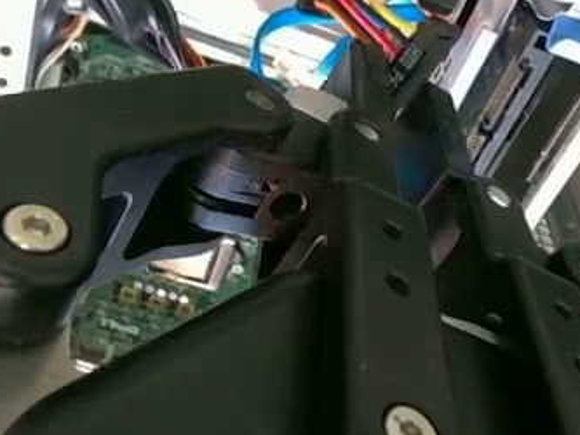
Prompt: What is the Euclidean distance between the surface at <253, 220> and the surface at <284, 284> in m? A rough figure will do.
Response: 0.03

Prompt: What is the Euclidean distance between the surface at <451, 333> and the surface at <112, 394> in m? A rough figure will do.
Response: 0.05

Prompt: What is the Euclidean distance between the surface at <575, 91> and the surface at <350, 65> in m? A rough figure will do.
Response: 0.08

